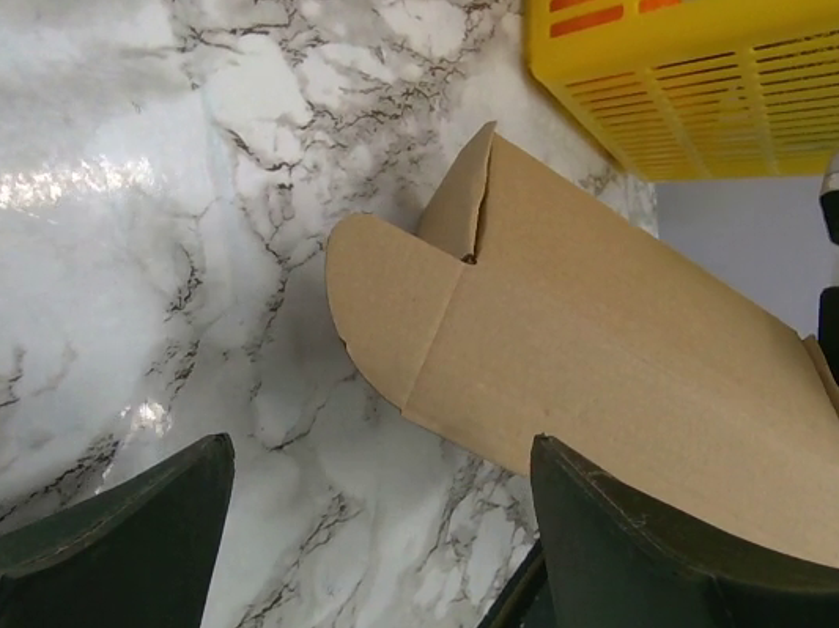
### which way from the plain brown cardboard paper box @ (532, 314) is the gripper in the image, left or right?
left

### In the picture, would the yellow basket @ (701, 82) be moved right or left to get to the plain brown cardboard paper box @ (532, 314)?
left

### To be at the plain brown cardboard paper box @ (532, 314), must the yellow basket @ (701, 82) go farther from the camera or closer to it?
closer

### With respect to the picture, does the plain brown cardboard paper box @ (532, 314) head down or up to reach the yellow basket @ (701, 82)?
up

